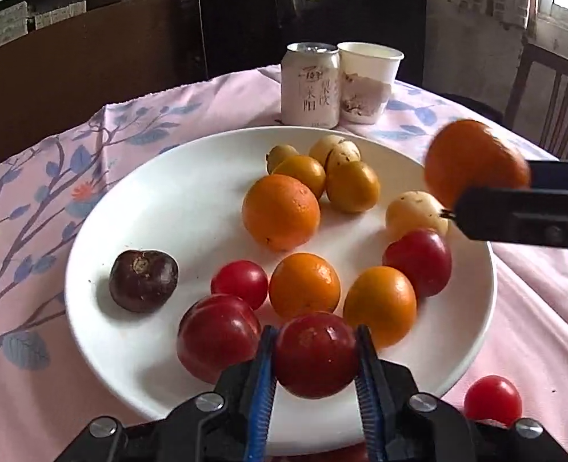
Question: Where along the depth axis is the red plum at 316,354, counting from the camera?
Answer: about 102 millimeters

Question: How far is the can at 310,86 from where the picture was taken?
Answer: about 332 millimeters

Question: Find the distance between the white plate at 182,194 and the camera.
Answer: about 265 millimeters

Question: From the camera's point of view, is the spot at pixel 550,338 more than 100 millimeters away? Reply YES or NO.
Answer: YES

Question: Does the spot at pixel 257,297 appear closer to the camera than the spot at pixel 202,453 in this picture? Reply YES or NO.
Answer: NO

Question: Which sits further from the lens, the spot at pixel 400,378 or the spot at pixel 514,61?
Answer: the spot at pixel 514,61

